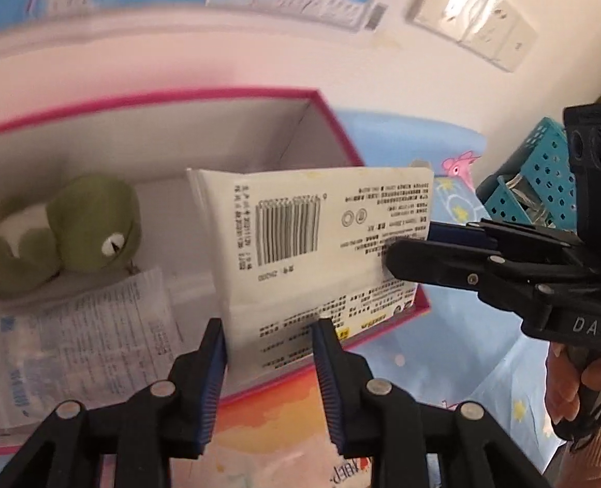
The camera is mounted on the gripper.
What distance separates the barcode at (310, 245) from the camera? Spell it out.
eleven centimetres
What distance separates the colourful tissue pack at (263, 472) from the camera? Spell it out.
thirteen centimetres
What distance separates the teal perforated basket at (537, 177) from the camera? Spell it out.
sixty-two centimetres
What distance separates the green plush frog at (76, 229) from the camera? Spell it out.
fifteen centimetres
What distance separates the blue cartoon sheet at (465, 389) from the camera? Spell it out.
twenty-six centimetres
What distance separates the open pink box at (128, 102) from the camera? Spell it out.
sixteen centimetres
Which one is farther, camera-wise: the spot at pixel (239, 309) or the spot at pixel (143, 254)?
the spot at pixel (143, 254)
The spot at pixel (210, 157) — depth? Spell it out.
twenty-four centimetres
